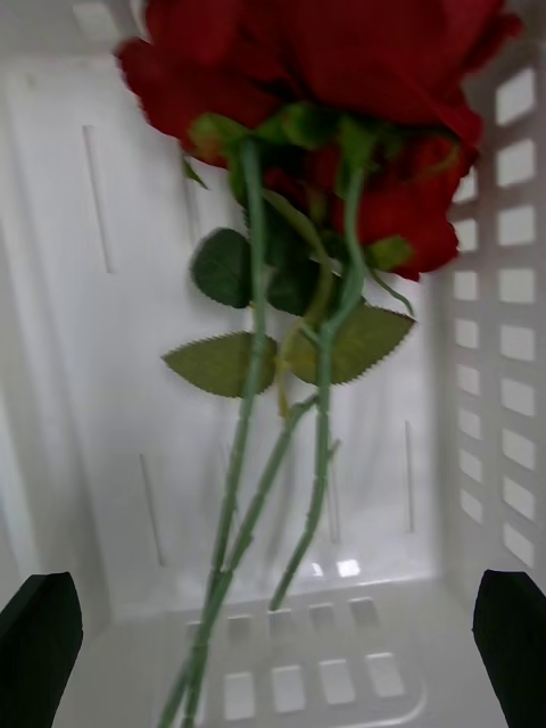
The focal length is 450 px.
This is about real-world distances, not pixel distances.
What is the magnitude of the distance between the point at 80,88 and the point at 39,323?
0.407 ft

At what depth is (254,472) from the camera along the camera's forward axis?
0.268 metres

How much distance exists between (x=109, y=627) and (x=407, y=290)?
0.898ft

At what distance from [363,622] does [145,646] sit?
12.9 cm

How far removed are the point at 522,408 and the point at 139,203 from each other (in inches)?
8.45

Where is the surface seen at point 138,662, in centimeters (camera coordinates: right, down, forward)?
(-7.3, 16.8, 25.0)

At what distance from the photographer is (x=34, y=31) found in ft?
0.637

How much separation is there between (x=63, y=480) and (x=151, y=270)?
13.4 cm

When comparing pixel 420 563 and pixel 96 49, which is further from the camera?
pixel 420 563

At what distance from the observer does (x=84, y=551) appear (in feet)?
0.876

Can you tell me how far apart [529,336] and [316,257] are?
100mm

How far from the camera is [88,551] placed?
0.269 m

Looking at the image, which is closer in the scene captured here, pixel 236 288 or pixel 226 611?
pixel 236 288

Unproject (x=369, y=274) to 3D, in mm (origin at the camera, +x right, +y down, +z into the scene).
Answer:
(57, -51, 251)

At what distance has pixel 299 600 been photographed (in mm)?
279

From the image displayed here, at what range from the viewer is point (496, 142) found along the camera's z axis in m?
0.192

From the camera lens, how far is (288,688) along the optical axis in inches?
8.97

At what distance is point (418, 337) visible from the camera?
0.853 ft

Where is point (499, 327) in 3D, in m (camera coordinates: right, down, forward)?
(0.110, -0.018, 0.211)

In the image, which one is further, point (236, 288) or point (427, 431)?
point (427, 431)

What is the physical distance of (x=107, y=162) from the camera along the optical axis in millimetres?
230
